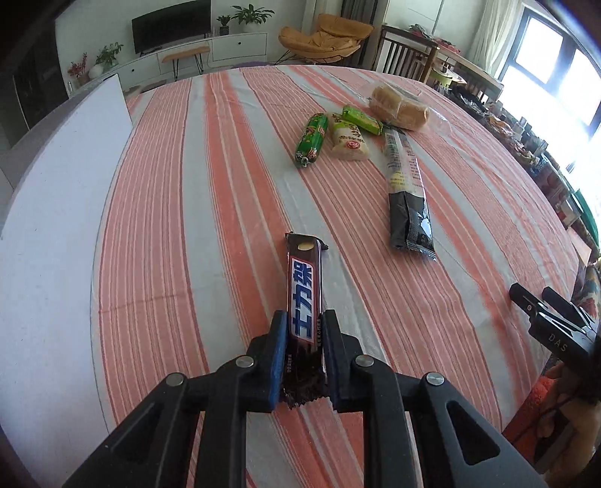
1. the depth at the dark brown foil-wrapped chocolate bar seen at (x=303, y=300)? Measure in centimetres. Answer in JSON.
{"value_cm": 11.8}
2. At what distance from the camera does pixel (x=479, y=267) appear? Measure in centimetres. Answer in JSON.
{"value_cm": 17.6}
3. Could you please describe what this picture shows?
A black gripper closes around a dark wrapped snack bar on a table with a red and white striped cloth, with several other packaged snacks farther back and a living area with a television behind.
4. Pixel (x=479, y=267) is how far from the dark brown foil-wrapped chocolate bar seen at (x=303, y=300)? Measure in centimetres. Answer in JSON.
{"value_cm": 18.0}
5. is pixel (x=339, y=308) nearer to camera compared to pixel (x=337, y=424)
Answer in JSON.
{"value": false}
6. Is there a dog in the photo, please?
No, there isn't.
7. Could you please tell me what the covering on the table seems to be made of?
Woven fabric
